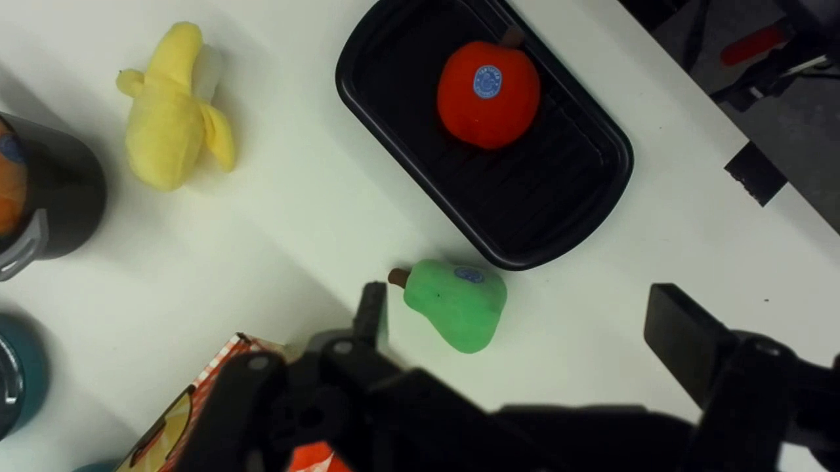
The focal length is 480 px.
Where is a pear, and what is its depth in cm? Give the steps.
Pixel: (456, 305)
Opposite edges: (420, 260), (495, 330)
Apparent size = sqrt((495 - 420)^2 + (330 - 260)^2) = 103 px
Actual size: about 8.1 cm
Distance = focal length * actual size / apparent size = 480 * 8.1 / 103 = 37.7 cm
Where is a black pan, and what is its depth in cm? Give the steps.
Pixel: (558, 202)
Opposite edges: (414, 180), (553, 54)
Apparent size = sqrt((553 - 414)^2 + (180 - 54)^2) = 188 px
Actual size: about 15.3 cm
Distance = focal length * actual size / apparent size = 480 * 15.3 / 188 = 39.1 cm
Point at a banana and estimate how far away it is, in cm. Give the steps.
Pixel: (167, 132)
Opposite edges: (151, 55), (190, 176)
Apparent size = sqrt((190 - 151)^2 + (176 - 55)^2) = 127 px
Actual size: about 9.3 cm
Distance = focal length * actual size / apparent size = 480 * 9.3 / 127 = 35.1 cm
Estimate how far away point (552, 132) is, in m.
0.42
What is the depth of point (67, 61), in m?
0.41
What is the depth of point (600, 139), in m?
0.40
